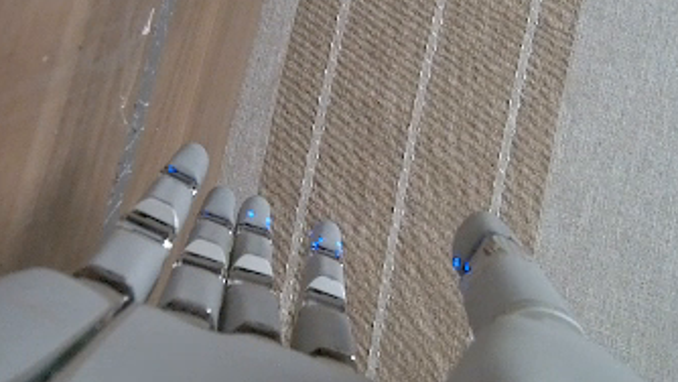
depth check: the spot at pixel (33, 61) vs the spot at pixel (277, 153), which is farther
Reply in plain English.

The spot at pixel (277, 153) is further.

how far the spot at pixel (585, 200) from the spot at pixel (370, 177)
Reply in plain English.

About 240mm.

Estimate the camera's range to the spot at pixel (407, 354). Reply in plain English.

The spot at pixel (407, 354) sits about 485mm away.

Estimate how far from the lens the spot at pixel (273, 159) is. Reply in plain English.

I'd say 487mm.

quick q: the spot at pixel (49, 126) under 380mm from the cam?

yes

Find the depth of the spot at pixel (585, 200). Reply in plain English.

Depth: 532mm.

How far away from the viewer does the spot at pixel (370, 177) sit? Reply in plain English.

The depth is 498mm.

